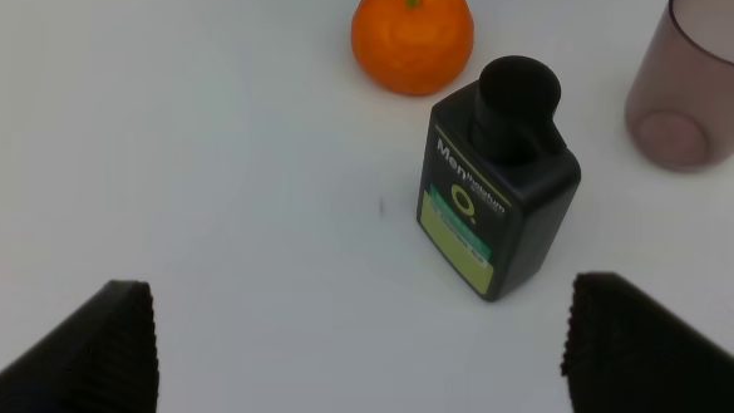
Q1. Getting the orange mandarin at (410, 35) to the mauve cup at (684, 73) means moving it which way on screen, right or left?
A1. Right.

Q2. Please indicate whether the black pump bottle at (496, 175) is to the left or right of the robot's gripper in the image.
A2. Right.

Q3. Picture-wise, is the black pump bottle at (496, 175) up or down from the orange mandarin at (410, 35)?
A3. Down.

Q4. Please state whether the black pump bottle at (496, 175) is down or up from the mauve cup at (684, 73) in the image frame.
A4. Down.

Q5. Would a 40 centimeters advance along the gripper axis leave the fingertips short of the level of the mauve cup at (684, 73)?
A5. No.

